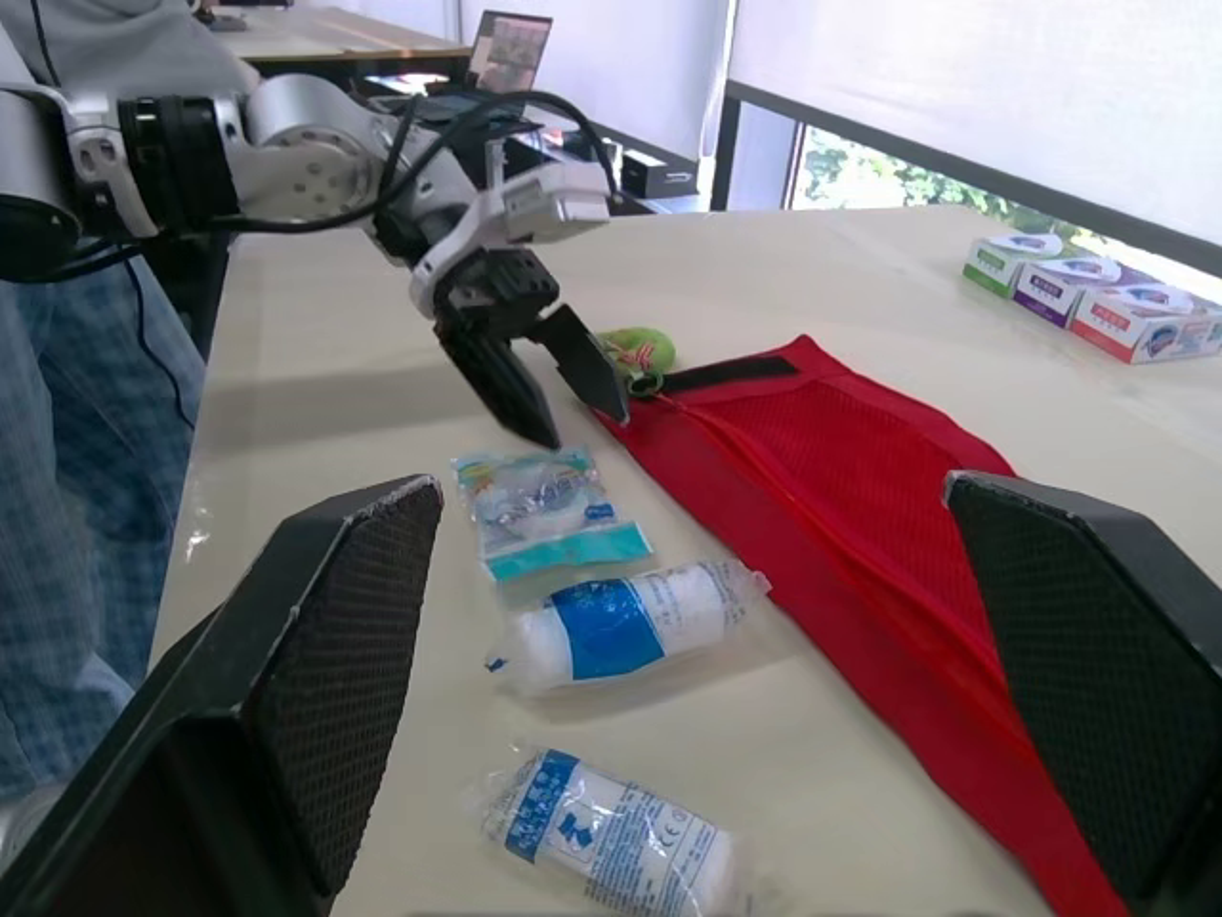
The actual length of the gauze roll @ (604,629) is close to 11 cm.
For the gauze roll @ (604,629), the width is 3 cm.
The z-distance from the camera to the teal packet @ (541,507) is 37 cm.
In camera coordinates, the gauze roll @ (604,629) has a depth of 27 cm.
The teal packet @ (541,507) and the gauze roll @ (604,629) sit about 11 cm from each other.
